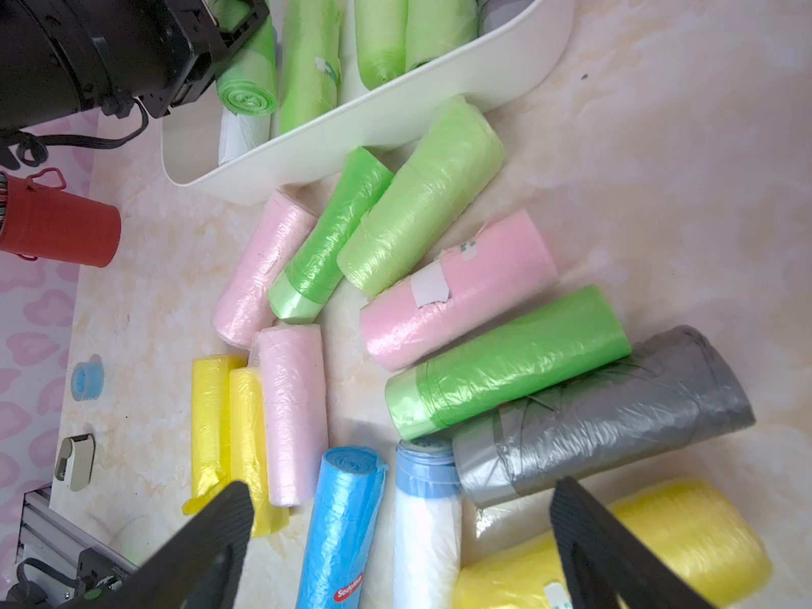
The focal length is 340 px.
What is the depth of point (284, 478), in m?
0.266
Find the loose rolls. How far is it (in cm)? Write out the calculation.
Location: (507, 363)
Edges: (388, 408), (617, 317)
Size in pixels = √((617 - 388)² + (408 - 317)²) = 246 px
Real size ≈ 14.5 cm
Depth = focal length · real size / size in pixels = 340 · 14.5 / 246 = 20.0 cm
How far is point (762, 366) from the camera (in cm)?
18.1
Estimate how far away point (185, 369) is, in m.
0.405
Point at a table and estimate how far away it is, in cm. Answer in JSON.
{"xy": [703, 211], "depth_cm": 19.9}
